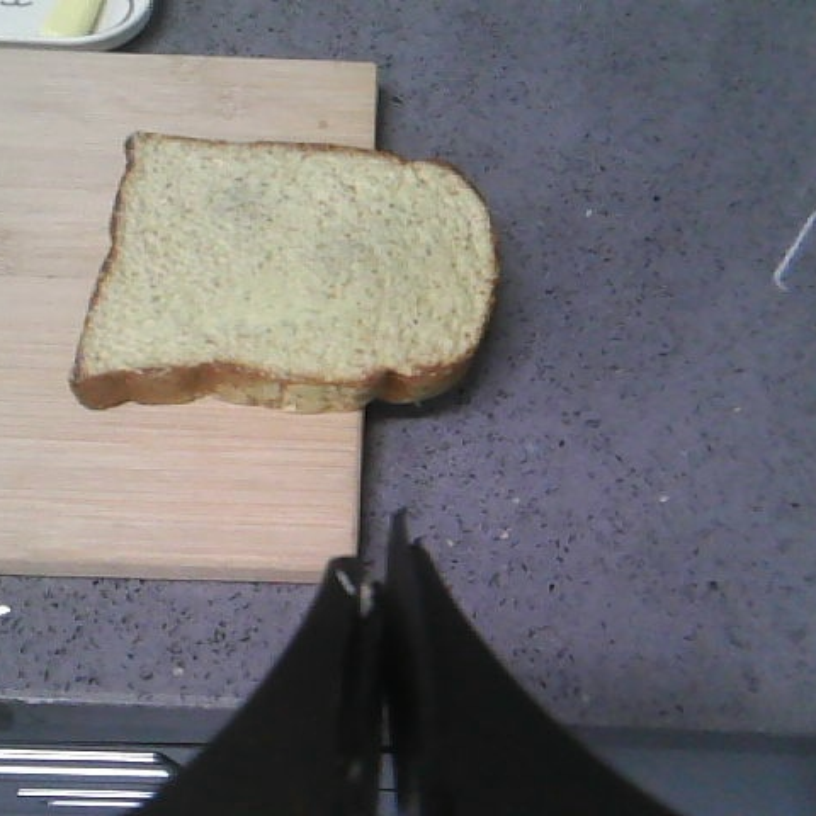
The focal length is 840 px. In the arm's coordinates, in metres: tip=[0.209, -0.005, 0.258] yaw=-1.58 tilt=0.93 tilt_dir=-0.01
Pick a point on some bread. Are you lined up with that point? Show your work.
Bread: at (311, 279)
Going straight down, the gripper lands at: (387, 779)
Error right in the picture ≈ -0.022 m
Error up in the picture ≈ 0.157 m
Picture right, in the arm's axes = (cos(yaw), sin(yaw)) = (cos(-1.58), sin(-1.58)) = (-0.009, -1.000)
Picture up, in the arm's axes = (-sin(yaw), cos(yaw)) = (1.000, -0.009)
Move = error right × picture right + error up × picture up = -0.022 × (-0.009, -1.000) + 0.157 × (1.000, -0.009) = (0.157, 0.021) m
Target = tip + move = (0.209, -0.005) + (0.157, 0.021) = (0.366, 0.016) m
Length of the move = √(0.157² + 0.021²) = 0.158 m
Lined up (within 0.02 m)? 0.158 ≥ 0.02, so no
